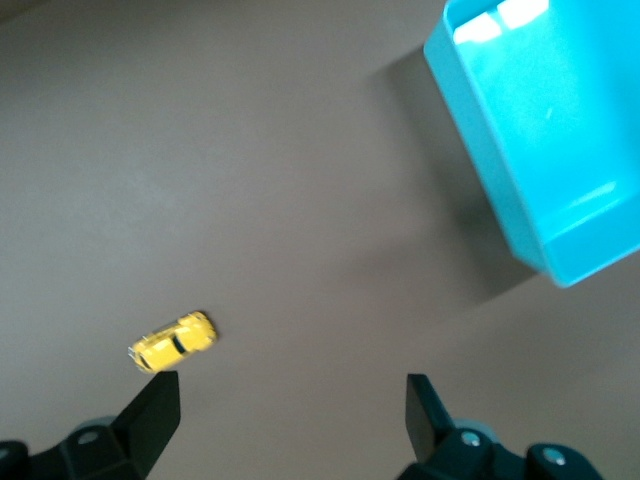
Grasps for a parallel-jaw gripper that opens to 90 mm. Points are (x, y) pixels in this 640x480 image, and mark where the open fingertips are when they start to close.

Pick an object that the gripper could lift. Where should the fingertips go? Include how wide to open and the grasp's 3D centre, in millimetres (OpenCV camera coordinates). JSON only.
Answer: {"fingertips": [[160, 322], [185, 360]], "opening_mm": 60, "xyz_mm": [-196, 131, 505]}

